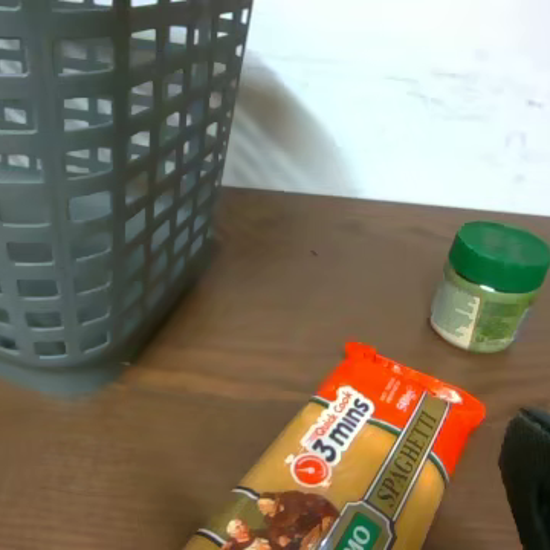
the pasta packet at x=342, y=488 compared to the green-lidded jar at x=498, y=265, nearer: The pasta packet.
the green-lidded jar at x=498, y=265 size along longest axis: 98 mm.
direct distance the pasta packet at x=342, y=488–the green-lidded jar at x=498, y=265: 196 mm.
